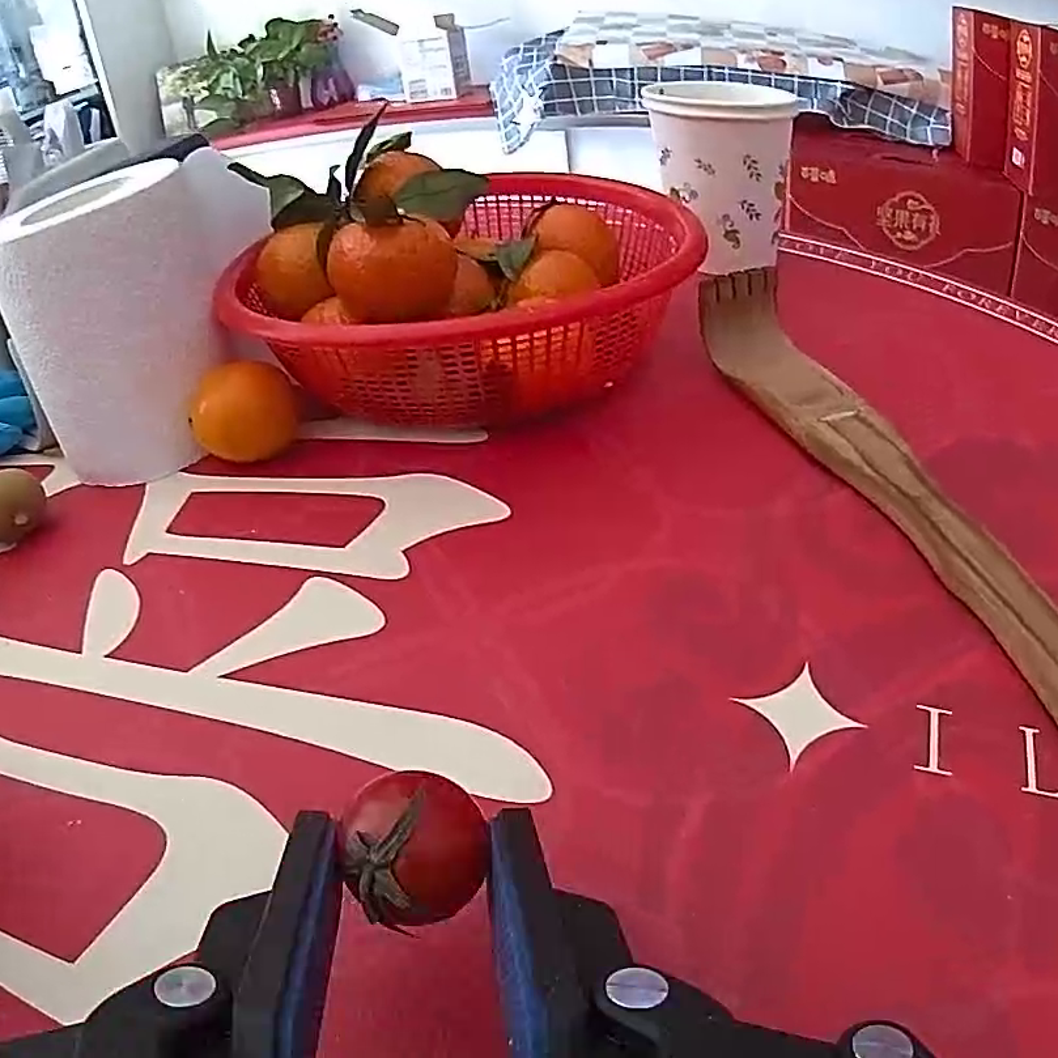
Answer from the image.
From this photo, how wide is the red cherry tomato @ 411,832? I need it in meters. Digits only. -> 0.021
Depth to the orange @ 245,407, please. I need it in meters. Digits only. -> 0.244
